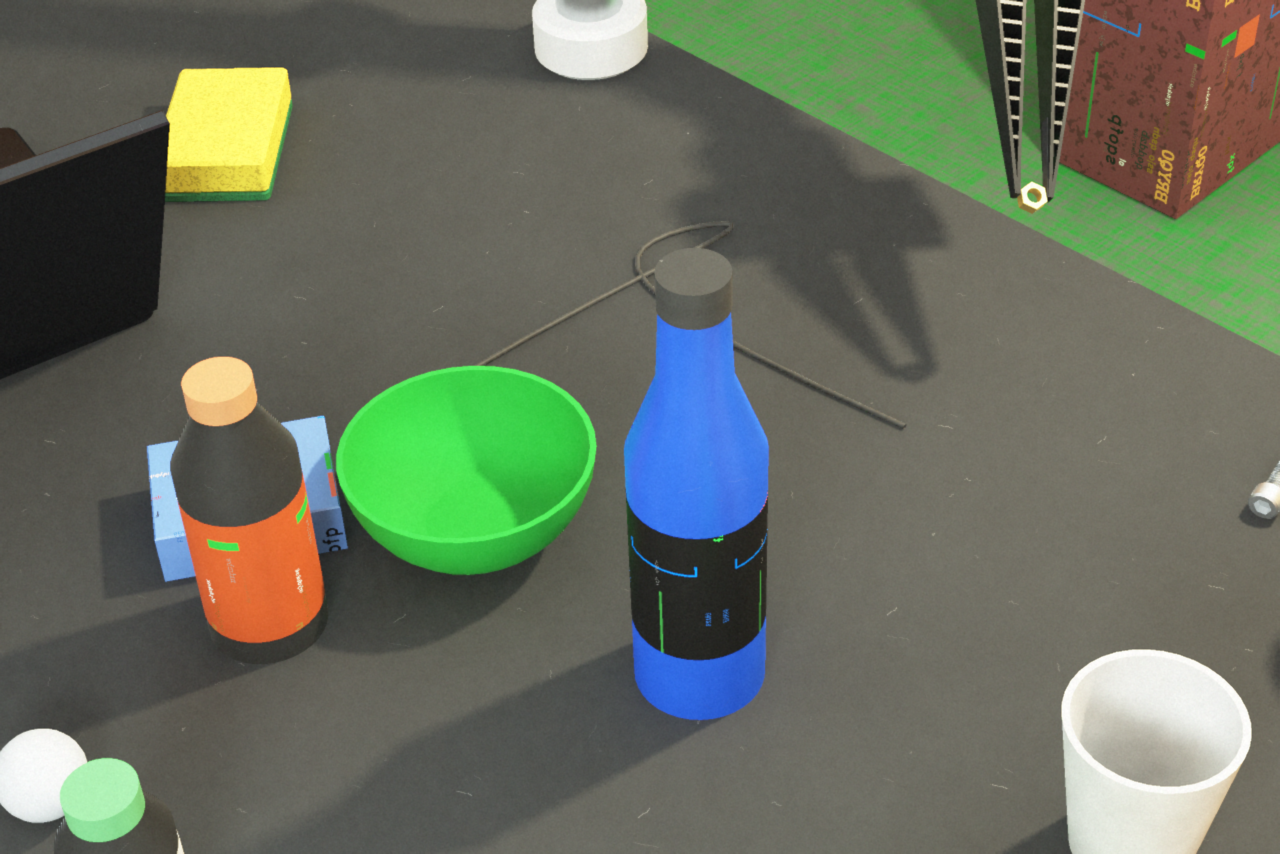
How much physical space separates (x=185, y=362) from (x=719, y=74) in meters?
0.40

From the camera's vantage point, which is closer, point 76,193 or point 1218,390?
point 76,193

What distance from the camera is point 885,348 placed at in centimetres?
113.6

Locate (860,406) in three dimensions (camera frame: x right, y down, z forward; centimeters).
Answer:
(11.4, -1.1, 109.8)

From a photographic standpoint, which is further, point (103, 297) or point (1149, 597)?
point (103, 297)

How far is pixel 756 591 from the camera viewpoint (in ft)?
2.99

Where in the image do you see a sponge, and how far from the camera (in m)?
(226,134), 1.255 m

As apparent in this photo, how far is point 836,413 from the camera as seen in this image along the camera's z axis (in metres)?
1.10

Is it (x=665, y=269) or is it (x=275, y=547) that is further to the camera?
(x=275, y=547)

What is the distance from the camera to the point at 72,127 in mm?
1316

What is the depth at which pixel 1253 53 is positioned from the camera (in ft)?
7.22

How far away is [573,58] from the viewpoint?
1325 millimetres

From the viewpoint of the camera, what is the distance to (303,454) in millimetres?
1043

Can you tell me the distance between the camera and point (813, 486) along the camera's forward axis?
1.06 m

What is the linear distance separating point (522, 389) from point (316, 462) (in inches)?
4.24

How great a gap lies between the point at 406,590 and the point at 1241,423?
433 mm

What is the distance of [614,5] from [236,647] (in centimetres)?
53.3

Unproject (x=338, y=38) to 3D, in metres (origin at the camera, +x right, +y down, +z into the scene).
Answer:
(-0.197, -0.254, 1.384)

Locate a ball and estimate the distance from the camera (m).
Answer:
(37, 773), 0.892 m
